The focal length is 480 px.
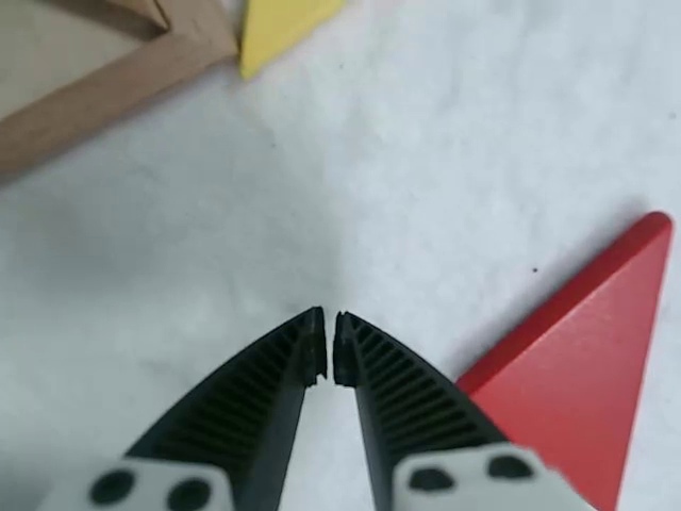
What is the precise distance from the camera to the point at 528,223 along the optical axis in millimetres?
122

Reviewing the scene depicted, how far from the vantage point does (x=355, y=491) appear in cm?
15.4

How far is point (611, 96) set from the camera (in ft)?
0.366

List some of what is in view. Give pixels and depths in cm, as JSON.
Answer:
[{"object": "white table", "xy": [426, 160], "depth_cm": 11.7}]

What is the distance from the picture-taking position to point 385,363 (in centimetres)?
10.4

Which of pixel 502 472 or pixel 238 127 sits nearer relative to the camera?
pixel 502 472

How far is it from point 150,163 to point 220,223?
2.2 cm

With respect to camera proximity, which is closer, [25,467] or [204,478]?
[204,478]

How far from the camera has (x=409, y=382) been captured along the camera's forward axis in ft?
0.322

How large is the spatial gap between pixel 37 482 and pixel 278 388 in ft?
0.378

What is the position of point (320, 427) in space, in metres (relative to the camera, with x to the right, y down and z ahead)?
(-0.009, 0.052, 0.145)

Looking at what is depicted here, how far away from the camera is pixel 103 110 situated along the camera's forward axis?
0.369 feet

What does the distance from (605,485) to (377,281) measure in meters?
0.095

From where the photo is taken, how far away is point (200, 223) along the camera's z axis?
125 millimetres

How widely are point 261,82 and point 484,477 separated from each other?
9.4 centimetres

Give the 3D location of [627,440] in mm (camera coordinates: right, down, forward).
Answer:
(79, 53, 138)

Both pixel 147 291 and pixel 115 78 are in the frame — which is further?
pixel 147 291

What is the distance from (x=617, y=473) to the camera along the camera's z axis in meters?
0.143
